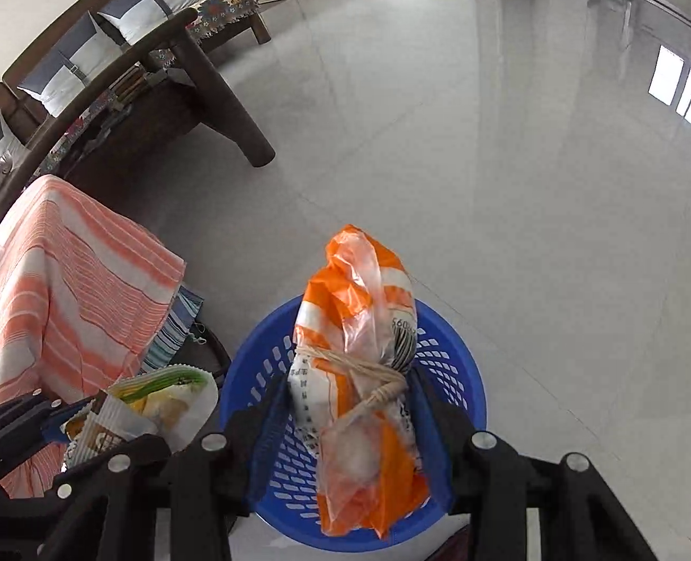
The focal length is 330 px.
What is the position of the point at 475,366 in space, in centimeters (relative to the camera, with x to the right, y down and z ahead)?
(11.0, 7.2, 25.3)

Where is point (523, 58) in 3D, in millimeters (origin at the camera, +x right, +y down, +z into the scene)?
(643, -825, 854)

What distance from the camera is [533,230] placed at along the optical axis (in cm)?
56.1

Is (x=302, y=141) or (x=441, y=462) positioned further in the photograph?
(x=302, y=141)

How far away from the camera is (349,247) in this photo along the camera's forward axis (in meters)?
0.119

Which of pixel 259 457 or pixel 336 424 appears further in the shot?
pixel 336 424

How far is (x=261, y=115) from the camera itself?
991mm

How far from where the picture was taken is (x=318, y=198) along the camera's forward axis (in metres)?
0.731

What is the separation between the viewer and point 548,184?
599mm

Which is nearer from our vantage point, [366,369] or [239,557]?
[366,369]

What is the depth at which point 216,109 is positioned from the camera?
0.664 metres

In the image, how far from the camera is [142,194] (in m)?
0.984

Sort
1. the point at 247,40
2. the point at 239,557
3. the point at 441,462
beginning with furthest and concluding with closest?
the point at 247,40
the point at 239,557
the point at 441,462

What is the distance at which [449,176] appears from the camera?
2.193ft

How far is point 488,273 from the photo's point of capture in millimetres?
549

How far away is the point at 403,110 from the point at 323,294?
0.868 meters

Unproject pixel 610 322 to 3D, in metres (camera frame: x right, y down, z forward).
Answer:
(0.477, 0.066, 0.441)

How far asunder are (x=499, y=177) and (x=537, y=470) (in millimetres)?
700

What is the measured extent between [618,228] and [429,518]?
26.50 inches

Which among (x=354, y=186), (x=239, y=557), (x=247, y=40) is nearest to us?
(x=239, y=557)

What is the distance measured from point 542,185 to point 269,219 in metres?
0.627

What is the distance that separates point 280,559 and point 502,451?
580 mm

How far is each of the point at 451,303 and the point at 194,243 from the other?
0.633 meters
